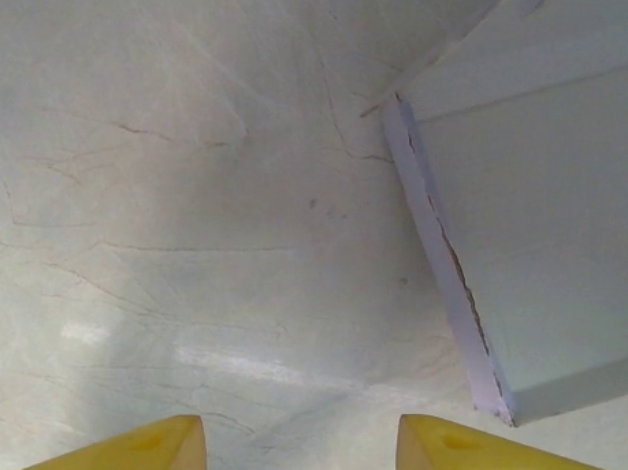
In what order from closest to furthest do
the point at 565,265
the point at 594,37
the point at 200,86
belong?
the point at 200,86 < the point at 594,37 < the point at 565,265

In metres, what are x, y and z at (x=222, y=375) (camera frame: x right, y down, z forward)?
(-0.046, 0.069, 0.264)

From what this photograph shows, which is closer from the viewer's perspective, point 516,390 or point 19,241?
point 19,241

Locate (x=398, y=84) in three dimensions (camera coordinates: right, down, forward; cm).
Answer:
(3.8, -6.9, 24.6)

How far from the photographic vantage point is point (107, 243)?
24.1 centimetres

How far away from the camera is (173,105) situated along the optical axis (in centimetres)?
23.2

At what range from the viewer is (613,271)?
285 mm

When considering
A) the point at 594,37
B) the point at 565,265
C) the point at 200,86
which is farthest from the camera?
the point at 565,265

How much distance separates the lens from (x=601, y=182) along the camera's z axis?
27.2 cm

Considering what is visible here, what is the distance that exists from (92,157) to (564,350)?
25.8 centimetres

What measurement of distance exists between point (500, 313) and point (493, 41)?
0.134 metres

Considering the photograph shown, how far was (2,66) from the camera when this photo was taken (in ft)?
0.715

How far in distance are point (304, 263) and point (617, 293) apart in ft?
0.557

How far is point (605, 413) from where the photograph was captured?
305 mm

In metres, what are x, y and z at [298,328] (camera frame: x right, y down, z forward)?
(-0.008, 0.046, 0.265)

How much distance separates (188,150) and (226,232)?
0.135 ft

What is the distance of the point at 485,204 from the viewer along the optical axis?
265 millimetres

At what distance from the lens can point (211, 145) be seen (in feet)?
0.782

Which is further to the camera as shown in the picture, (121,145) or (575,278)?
(575,278)

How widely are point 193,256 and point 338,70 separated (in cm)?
10.7

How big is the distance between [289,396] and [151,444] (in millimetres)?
201

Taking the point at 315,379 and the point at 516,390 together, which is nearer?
the point at 315,379

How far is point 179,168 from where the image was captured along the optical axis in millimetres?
239
